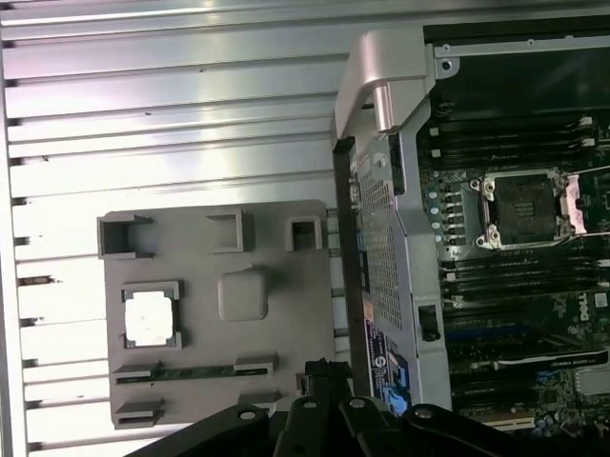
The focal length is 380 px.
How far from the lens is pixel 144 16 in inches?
14.94

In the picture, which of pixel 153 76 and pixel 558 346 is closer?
pixel 558 346

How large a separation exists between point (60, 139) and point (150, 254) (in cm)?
15.1

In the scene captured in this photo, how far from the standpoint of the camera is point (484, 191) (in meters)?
0.363

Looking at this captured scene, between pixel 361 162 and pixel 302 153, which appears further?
pixel 302 153

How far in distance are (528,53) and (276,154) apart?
226 mm

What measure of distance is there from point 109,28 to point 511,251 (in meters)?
0.458

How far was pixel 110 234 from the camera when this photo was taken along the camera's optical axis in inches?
13.25

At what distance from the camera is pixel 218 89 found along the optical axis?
37.9 centimetres

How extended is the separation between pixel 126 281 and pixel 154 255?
37 mm

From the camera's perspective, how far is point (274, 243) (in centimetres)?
36.9

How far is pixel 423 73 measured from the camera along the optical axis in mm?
213

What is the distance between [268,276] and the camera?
0.367m

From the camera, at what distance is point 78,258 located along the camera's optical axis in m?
0.368

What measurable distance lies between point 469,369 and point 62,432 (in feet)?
1.252

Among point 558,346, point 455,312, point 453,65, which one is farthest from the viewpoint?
point 455,312

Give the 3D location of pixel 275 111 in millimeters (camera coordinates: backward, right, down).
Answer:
(-380, -29, -123)

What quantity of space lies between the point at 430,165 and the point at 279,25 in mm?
209

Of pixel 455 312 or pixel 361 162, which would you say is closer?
pixel 361 162

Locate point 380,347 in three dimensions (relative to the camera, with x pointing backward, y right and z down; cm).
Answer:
(-35.6, 7.2, 10.8)

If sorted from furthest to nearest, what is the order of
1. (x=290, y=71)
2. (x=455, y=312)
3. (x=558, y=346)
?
1. (x=290, y=71)
2. (x=455, y=312)
3. (x=558, y=346)

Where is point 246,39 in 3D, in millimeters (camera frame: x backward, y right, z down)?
(-382, -60, -198)

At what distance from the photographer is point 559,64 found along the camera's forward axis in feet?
0.806
